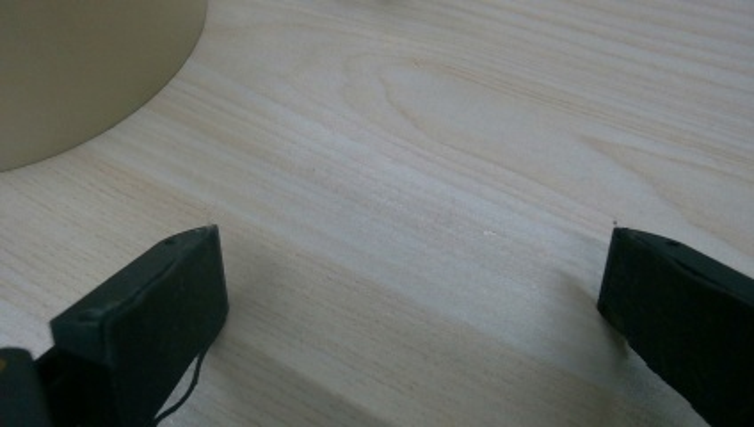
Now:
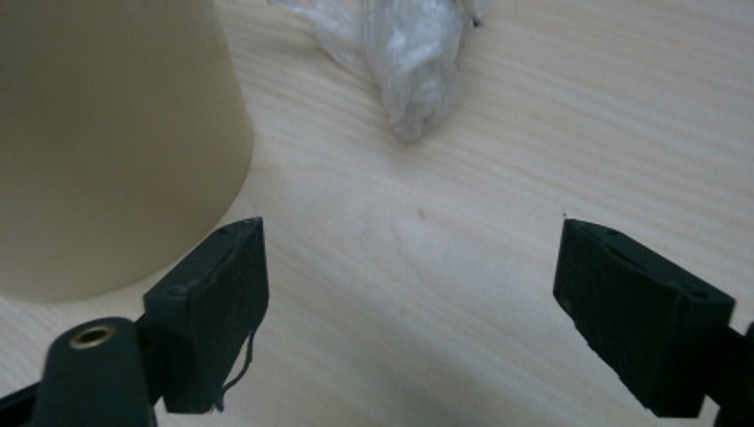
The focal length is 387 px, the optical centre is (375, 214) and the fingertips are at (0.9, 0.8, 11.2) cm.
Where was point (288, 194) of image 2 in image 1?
[253, 52]
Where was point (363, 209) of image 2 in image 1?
[345, 61]
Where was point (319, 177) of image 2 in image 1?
[289, 33]
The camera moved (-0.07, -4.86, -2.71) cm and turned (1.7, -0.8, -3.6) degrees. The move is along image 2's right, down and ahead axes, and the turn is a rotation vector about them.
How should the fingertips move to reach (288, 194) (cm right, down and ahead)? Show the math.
Match in image 1: (253, 52)
Lens distortion: small
Without the rotation = (253, 52) rotated by (-1.7, 0.8, 3.6) degrees = (270, 59)
Disparity in y = 59 - 194 = -135 px
Pixels from centre = 59 - 214 = -155 px
Depth = (focal length * move down - pixels from centre * move ahead) / disparity = (387 * (-4.86) - (-155) * (-2.71)) / (-135) = (-1880.82 - 420.05) / (-135) = -2300.87 / (-135) = 17.0 cm
Right of the camera = (x - centre x) * depth / focal length = (288 - 375) * 17.0 / 387 = -3.8 cm
Down from the camera = (y - centre y) * depth / focal length = (194 - 214) * 17.0 / 387 = -0.9 cm
From the fingertips = (right, down, depth) - fingertips = (-3.8, -0.9, 17.0) - (0.9, 0.8, 11.2) = (-4.7, -1.7, 5.8) cm
Would the fingertips close on that exact spot? no
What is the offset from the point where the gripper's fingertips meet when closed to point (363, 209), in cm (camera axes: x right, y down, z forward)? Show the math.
Match in image 1: (345, 61)
Lens distortion: small
Without the rotation = (345, 61) rotated by (-1.7, 0.8, 3.6) degrees = (360, 73)
Disparity in y = 73 - 209 = -136 px
Pixels from centre = 73 - 214 = -141 px
Depth = (focal length * move down - pixels from centre * move ahead) / disparity = (387 * (-4.86) - (-141) * (-2.71)) / (-136) = (-1880.82 - 382.11) / (-136) = -2262.93 / (-136) = 16.6 cm
Right of the camera = (x - centre x) * depth / focal length = (363 - 375) * 16.6 / 387 = -0.5 cm
Down from the camera = (y - centre y) * depth / focal length = (209 - 214) * 16.6 / 387 = -0.2 cm
From the fingertips = (right, down, depth) - fingertips = (-0.5, -0.2, 16.6) - (0.9, 0.8, 11.2) = (-1.4, -1.0, 5.4) cm
Would the fingertips close on that exact spot? no
